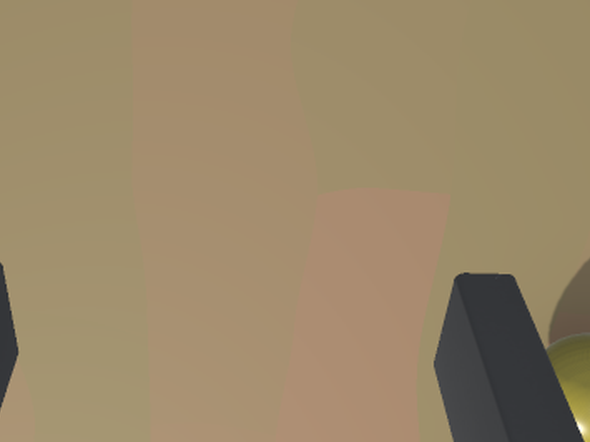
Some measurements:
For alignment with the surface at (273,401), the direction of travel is right.
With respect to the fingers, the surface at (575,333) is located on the right.
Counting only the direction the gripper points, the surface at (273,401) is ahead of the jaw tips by 114 millimeters.
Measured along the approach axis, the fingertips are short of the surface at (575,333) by 110 millimeters.
